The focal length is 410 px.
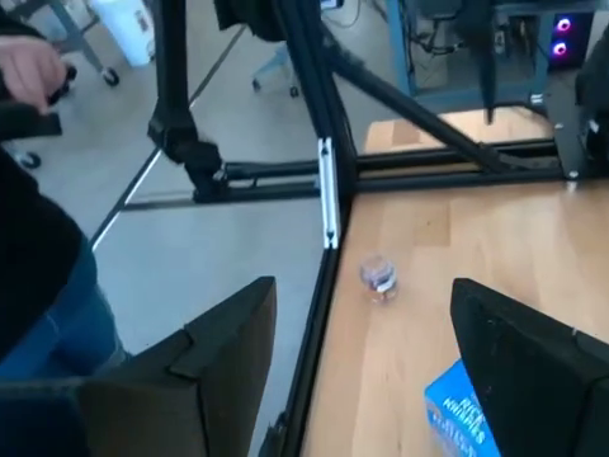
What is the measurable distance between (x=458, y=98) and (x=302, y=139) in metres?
0.87

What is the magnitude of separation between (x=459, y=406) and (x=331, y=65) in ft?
1.30

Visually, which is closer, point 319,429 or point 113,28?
point 319,429

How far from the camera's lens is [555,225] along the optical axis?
0.49 m

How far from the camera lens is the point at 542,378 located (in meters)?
0.07

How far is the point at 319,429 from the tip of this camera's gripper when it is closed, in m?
0.36

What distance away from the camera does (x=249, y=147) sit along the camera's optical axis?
2415 mm

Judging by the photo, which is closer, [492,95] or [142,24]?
[492,95]

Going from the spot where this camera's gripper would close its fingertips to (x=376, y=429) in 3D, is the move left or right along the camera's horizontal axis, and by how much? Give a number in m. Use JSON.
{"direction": "right", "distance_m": 0.054}

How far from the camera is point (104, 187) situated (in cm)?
264.9

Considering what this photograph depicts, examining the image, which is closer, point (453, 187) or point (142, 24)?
point (453, 187)

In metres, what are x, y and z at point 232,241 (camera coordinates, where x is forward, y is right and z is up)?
(1.942, -0.329, -0.061)

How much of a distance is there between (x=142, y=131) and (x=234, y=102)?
72.2 cm

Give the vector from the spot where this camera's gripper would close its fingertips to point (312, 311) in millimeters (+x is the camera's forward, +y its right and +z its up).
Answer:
(406, -6, -85)

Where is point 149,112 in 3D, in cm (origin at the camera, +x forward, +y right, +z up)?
(323.1, -118.9, 89.3)

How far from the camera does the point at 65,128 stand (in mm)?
3498

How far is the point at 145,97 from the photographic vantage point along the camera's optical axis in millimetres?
3473

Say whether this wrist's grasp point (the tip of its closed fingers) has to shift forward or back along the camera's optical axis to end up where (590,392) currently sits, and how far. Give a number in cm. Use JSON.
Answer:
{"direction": "back", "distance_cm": 5.3}

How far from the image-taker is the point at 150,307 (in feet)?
5.95

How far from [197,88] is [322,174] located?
9.666 feet

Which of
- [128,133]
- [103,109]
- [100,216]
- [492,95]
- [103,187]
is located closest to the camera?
[492,95]

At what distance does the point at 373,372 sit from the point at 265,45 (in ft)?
11.19

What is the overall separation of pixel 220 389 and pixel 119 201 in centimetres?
264.5

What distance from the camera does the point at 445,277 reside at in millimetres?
492

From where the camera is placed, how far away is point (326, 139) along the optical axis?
570 mm

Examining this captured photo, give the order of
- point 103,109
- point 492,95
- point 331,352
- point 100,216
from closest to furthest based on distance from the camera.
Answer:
point 492,95 → point 331,352 → point 100,216 → point 103,109

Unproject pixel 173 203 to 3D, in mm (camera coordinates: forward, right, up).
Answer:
(2303, -715, 136)
